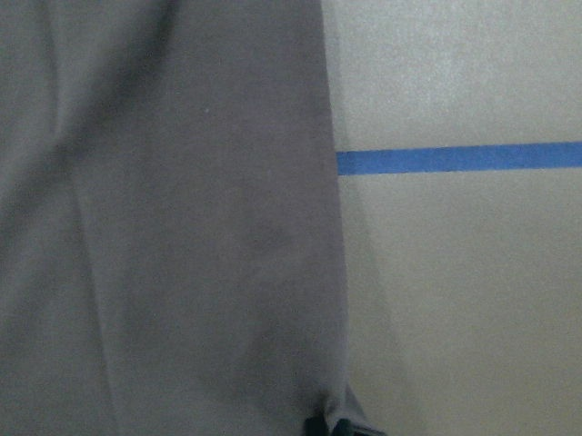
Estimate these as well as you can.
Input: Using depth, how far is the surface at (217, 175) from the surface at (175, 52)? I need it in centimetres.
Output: ~5.8 cm
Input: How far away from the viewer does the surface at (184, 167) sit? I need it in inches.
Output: ~7.2 in
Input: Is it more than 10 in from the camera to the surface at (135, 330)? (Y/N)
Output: N
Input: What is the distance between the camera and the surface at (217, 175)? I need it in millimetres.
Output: ~181 mm
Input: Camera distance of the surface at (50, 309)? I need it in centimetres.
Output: ~18.7 cm
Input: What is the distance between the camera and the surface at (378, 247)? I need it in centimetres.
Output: ~17.3 cm
